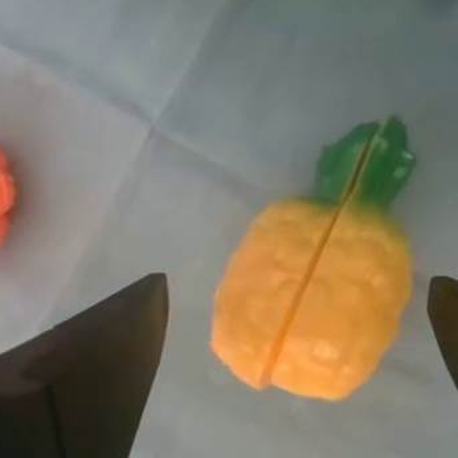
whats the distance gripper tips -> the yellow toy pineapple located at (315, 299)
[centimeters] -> around 0.7 cm
